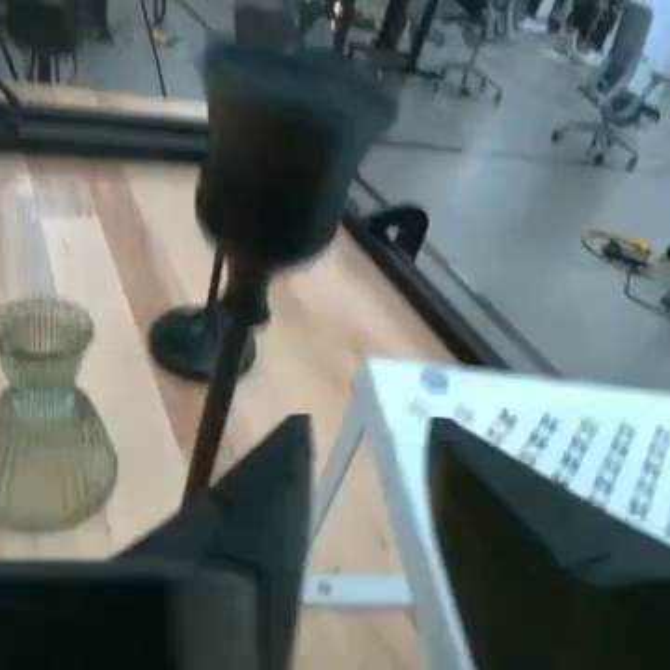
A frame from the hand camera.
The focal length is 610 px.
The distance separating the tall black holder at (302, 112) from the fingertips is 5.8 cm.
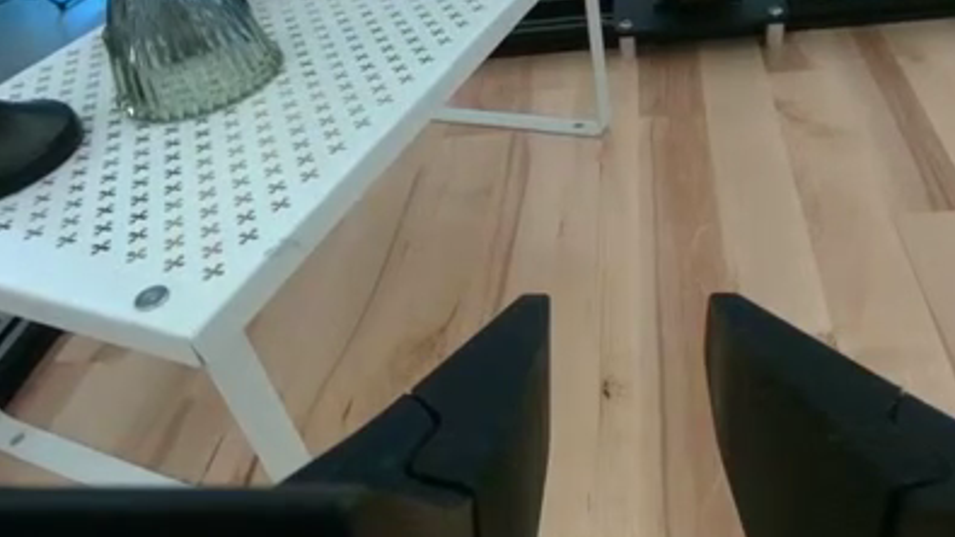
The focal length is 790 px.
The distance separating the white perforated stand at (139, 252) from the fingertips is 19.3 cm.
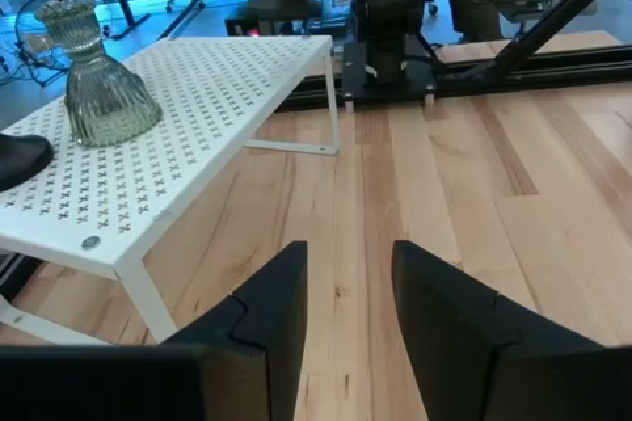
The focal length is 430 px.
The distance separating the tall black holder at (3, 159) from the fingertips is 28.4 cm.
